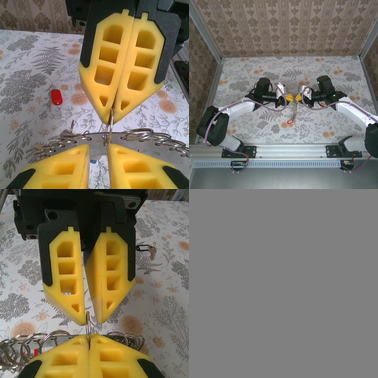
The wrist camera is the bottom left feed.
Looking at this photo, what's the depth of the point at (121,315)?
Roughly 304 millimetres
depth of the point at (130,250)
Roughly 110 millimetres
Need the camera-distance difference: the point at (141,336) minus the point at (131,227).
Roughly 173 millimetres
Quick one: how much further out is the point at (93,303) than the point at (99,220)?
Roughly 20 millimetres
